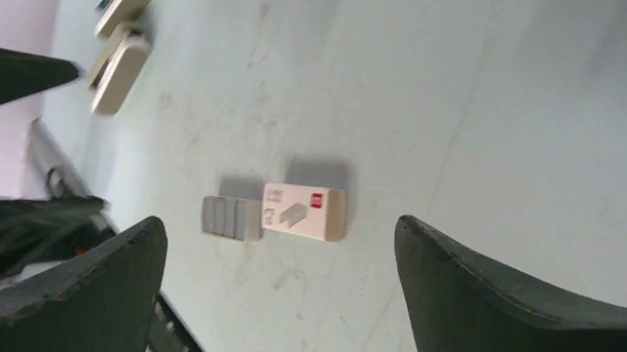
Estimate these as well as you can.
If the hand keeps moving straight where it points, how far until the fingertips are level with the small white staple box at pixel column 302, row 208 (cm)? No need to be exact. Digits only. 7
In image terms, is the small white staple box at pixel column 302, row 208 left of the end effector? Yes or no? No.
